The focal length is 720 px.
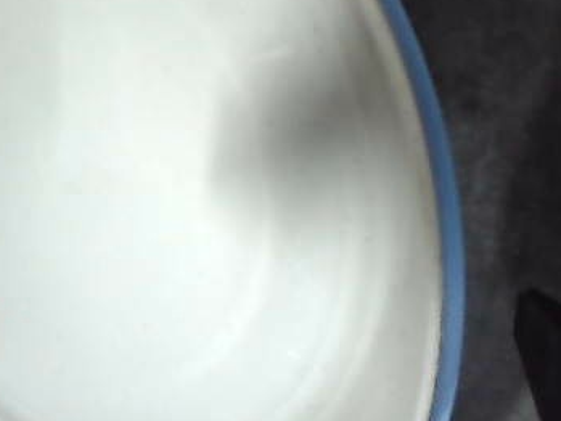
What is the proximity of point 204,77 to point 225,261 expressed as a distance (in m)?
0.040

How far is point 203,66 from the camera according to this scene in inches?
5.79

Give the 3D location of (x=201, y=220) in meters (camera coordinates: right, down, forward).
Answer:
(-0.017, 0.002, 0.159)

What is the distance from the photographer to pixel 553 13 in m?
0.121

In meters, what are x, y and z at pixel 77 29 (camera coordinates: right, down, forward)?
(-0.046, -0.041, 0.161)

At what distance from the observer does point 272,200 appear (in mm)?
147

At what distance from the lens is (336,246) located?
0.462ft

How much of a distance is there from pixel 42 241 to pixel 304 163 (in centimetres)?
8.2

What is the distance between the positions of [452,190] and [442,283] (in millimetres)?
15

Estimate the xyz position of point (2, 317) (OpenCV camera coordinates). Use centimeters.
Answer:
(-7.7, 2.9, 20.1)

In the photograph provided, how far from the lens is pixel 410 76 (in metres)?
0.104

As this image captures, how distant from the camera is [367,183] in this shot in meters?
0.133

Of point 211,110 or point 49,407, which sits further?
point 49,407

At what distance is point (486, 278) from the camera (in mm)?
139

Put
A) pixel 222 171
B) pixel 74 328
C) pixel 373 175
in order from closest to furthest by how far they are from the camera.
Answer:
pixel 373 175 < pixel 222 171 < pixel 74 328

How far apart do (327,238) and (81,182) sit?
0.219 feet

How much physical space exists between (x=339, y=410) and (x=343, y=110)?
2.31 inches

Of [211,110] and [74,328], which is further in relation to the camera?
[74,328]

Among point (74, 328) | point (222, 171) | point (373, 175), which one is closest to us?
point (373, 175)

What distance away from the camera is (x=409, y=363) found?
129 mm

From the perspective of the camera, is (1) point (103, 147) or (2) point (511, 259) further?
(1) point (103, 147)

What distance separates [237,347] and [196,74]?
6.0cm

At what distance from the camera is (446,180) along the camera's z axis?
0.363 ft
